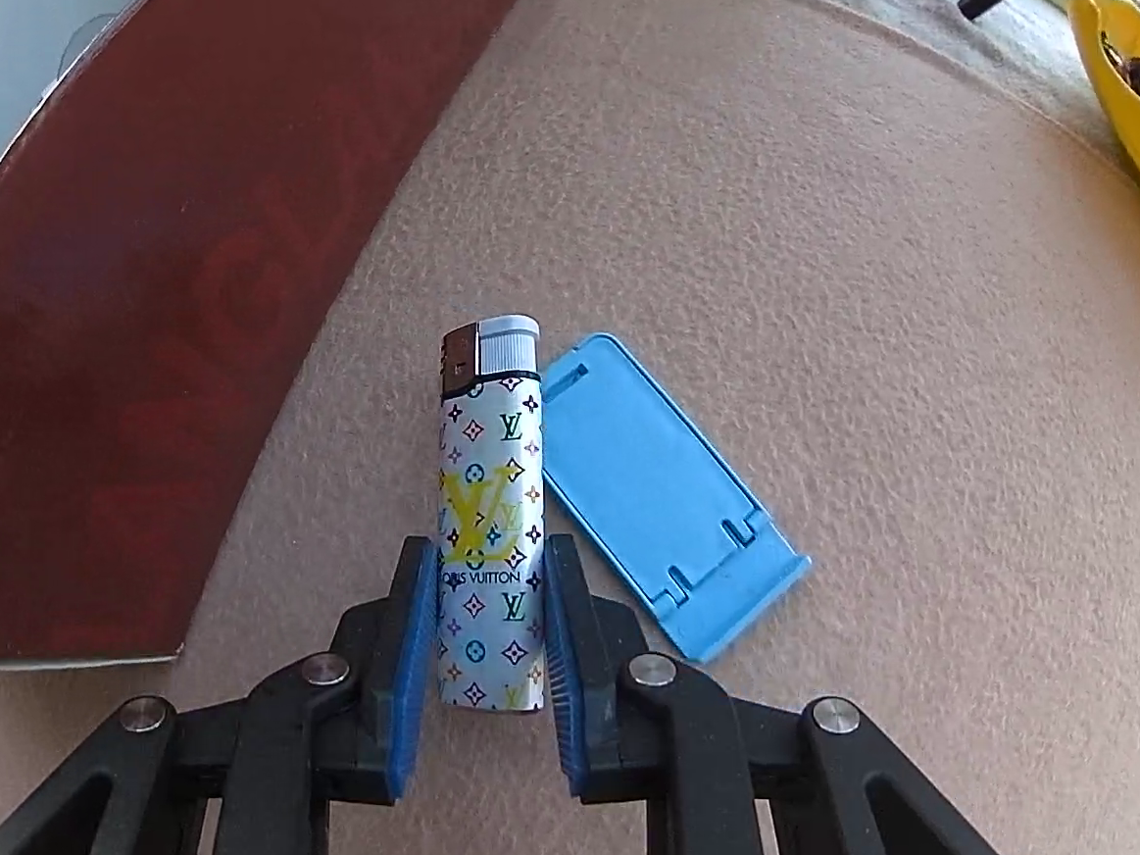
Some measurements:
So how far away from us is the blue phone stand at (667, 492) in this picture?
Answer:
13.5 cm or so.
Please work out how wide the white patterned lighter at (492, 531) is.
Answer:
Probably around 2.1 cm.
